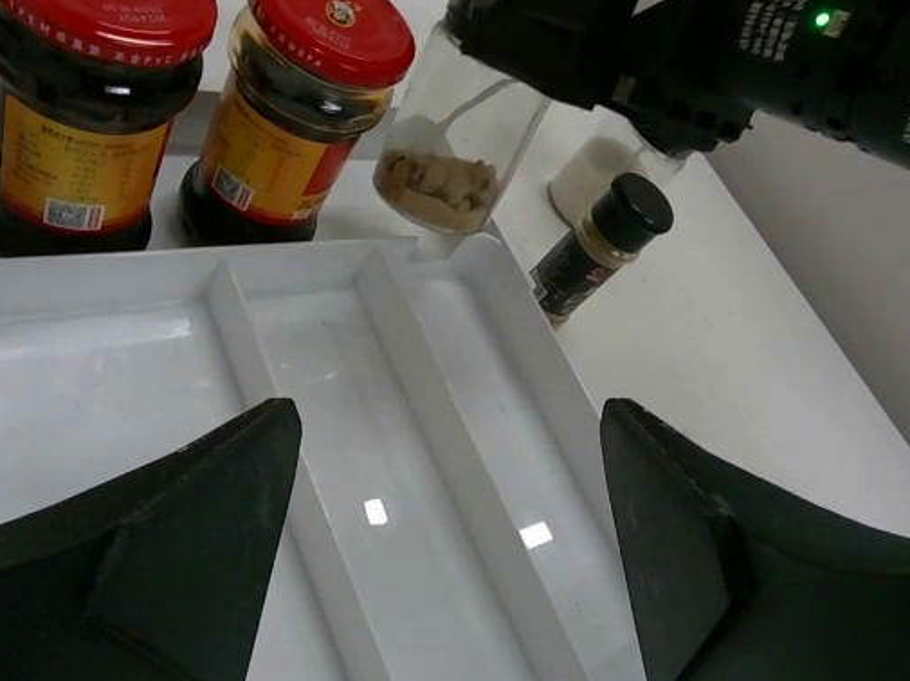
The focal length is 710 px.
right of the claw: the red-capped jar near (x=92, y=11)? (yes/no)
no
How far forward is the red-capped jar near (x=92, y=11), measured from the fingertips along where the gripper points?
4 in
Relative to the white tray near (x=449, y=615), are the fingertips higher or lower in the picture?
higher
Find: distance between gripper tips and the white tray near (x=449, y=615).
7 in
